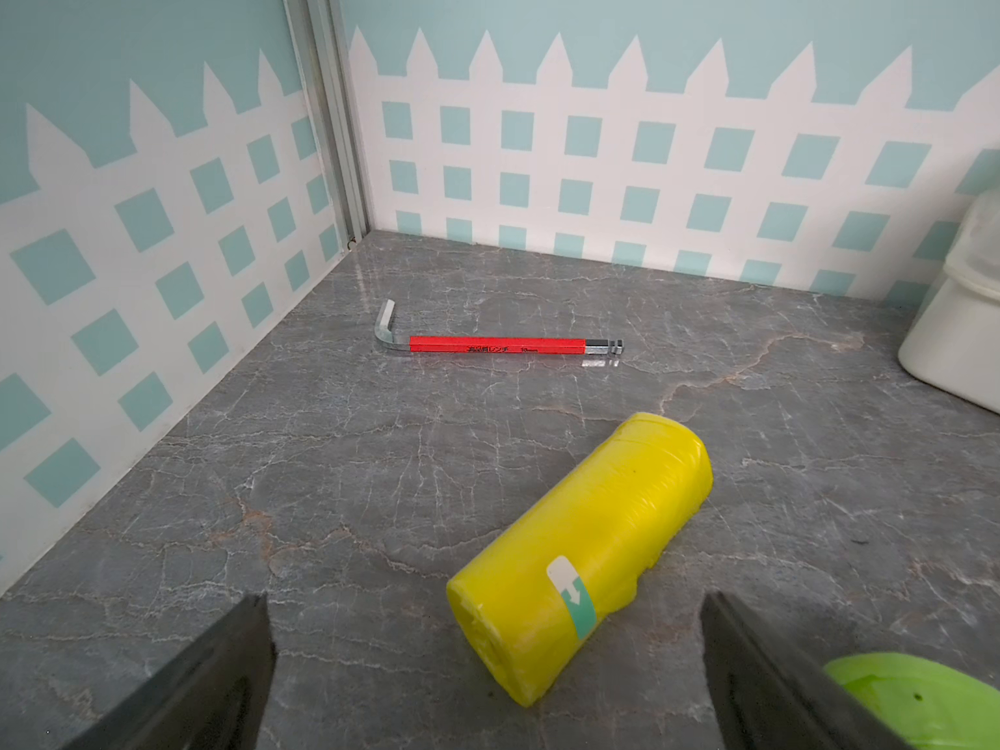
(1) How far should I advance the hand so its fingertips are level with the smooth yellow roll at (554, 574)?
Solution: 5.1 cm
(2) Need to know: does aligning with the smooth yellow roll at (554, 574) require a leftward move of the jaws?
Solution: no
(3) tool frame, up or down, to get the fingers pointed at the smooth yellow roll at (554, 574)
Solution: down
